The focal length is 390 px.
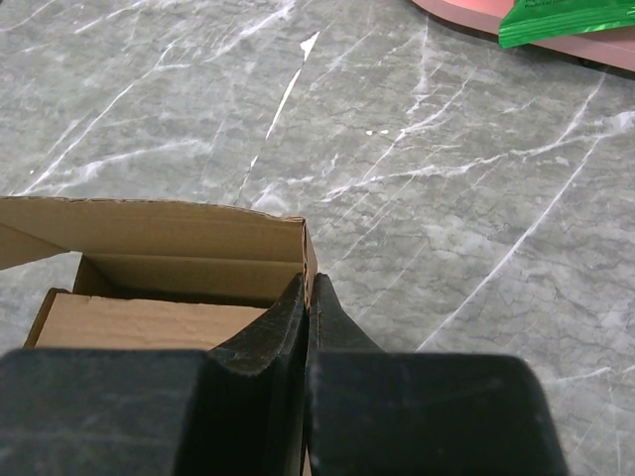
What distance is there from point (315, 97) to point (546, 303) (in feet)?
0.69

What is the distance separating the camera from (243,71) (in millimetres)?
300

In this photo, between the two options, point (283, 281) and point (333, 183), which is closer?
point (283, 281)

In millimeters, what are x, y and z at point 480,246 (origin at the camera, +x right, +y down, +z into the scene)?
(101, 7, 252)

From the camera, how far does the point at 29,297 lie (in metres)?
0.26

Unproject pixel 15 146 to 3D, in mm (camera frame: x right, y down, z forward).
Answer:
(-238, -69, 297)

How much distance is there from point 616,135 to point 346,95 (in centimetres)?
18.9

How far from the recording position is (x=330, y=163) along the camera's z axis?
27.5 cm

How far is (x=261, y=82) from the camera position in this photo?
0.973 ft

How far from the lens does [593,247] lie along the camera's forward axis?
247mm

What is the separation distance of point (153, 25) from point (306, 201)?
0.672 ft

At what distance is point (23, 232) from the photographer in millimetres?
146

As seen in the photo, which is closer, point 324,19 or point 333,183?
point 333,183

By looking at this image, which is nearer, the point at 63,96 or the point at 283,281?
the point at 283,281

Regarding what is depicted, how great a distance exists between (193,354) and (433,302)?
0.745 feet

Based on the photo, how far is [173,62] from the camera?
1.009 feet

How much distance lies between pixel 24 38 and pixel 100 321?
0.31 m

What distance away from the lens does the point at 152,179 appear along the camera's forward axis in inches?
11.07

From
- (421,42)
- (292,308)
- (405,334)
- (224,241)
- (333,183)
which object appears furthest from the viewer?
(421,42)

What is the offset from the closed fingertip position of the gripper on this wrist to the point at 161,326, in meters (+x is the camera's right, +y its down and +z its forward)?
(-0.059, 0.017, 0.002)

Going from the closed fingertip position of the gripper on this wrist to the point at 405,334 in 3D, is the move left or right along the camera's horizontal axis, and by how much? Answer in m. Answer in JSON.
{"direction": "right", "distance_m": 0.055}

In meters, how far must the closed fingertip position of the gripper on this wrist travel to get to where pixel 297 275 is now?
0.007

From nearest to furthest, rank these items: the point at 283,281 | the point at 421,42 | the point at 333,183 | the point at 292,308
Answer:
1. the point at 292,308
2. the point at 283,281
3. the point at 333,183
4. the point at 421,42

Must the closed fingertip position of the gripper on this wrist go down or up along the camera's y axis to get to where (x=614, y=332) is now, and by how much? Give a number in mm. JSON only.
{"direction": "down", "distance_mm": 40}

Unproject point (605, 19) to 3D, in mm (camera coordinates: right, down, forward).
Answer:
(170, -132, 235)

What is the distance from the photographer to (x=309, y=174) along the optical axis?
0.897 ft

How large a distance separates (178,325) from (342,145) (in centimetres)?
17.5
